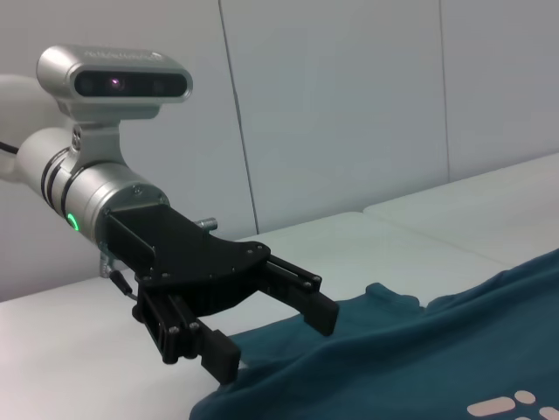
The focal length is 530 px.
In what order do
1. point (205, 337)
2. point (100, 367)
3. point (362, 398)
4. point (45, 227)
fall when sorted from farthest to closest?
1. point (45, 227)
2. point (100, 367)
3. point (362, 398)
4. point (205, 337)

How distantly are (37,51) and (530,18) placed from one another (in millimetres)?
874

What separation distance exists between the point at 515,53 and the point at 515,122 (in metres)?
0.131

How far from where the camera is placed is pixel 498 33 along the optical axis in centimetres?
100.7

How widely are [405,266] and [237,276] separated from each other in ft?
1.263

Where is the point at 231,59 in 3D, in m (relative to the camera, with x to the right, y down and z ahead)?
(-0.085, -0.244, 0.857)

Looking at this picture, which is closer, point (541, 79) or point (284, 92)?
point (284, 92)

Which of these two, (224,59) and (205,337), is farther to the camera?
(224,59)

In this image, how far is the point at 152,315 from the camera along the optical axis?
0.308 metres

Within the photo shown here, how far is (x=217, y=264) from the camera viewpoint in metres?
0.335

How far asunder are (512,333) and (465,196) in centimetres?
48.3

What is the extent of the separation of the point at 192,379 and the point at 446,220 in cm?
48.1

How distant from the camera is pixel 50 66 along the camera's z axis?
1.120 ft

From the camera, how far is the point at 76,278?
0.851 meters

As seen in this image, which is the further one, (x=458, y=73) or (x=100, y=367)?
(x=458, y=73)

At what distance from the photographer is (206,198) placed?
89.5 cm

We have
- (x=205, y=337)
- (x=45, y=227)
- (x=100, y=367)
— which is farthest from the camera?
(x=45, y=227)

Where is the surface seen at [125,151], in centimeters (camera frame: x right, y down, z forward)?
(-25.0, -9.4, 83.4)

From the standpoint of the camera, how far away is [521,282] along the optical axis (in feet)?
1.807

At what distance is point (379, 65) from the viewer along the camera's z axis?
3.096 feet

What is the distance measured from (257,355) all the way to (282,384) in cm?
7.9

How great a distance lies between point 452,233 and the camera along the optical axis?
0.758 m

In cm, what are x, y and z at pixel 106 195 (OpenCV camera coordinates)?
(-12.4, -1.1, 36.9)
